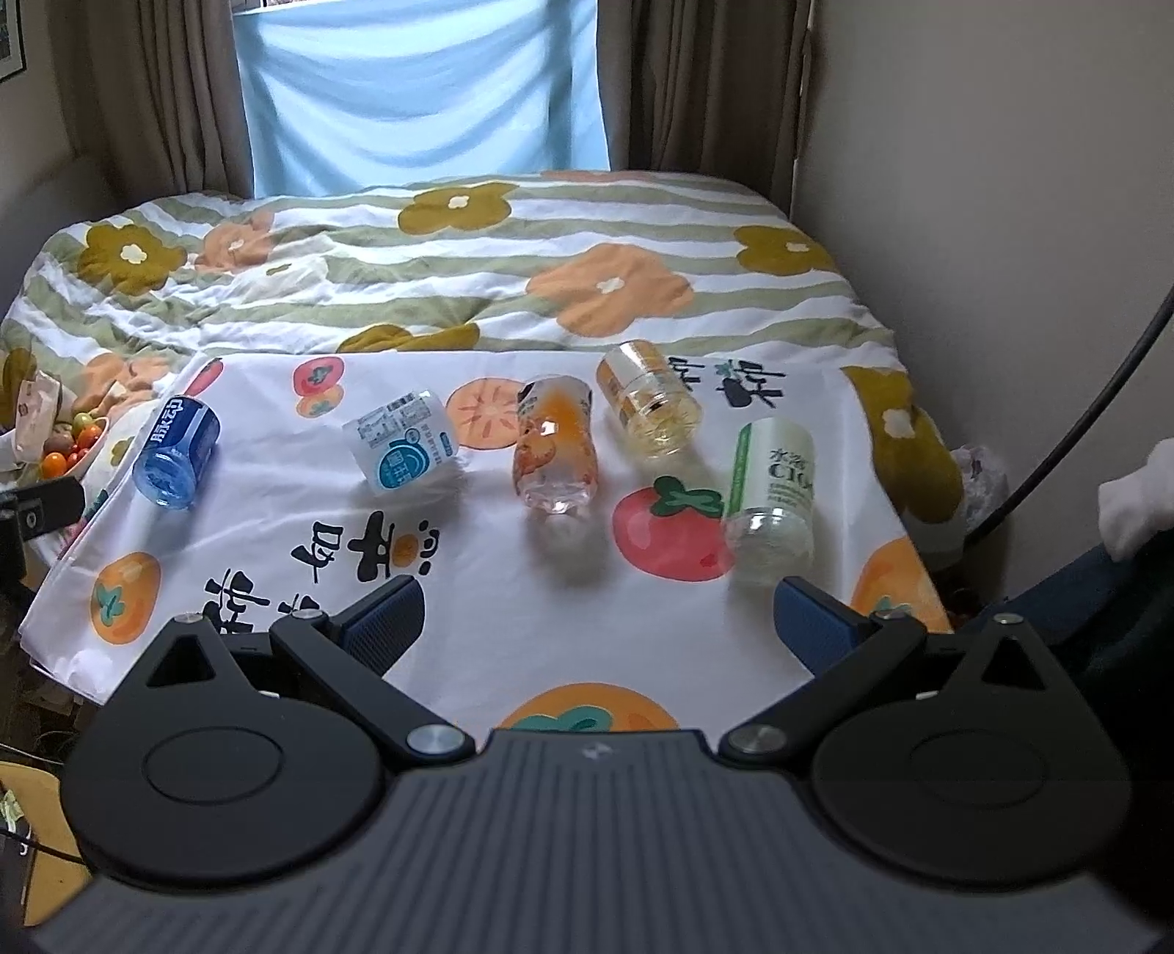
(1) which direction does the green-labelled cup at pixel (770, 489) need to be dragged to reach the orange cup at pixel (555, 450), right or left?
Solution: Left
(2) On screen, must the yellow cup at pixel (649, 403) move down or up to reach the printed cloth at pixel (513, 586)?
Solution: Down
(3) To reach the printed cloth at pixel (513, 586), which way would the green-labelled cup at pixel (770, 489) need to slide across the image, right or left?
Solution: Left
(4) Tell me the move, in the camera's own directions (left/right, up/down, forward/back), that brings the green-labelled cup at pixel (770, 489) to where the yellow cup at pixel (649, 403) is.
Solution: Left by 7.3 cm, up by 5.9 cm, forward by 5.9 cm
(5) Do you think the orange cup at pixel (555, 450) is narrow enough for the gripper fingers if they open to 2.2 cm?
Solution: No
